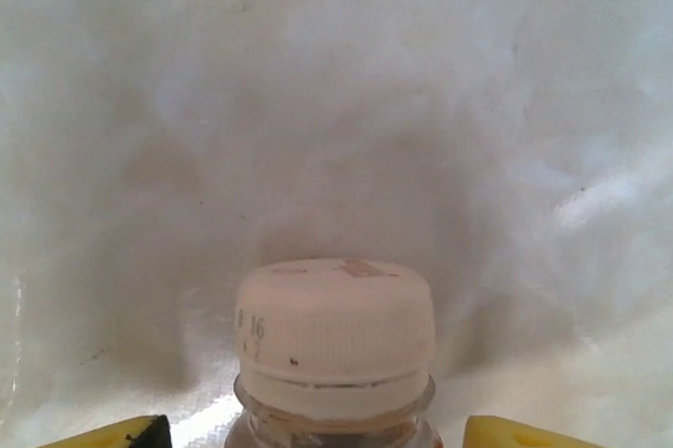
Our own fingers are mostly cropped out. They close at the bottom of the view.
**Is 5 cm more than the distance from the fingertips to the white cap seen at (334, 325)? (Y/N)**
Y

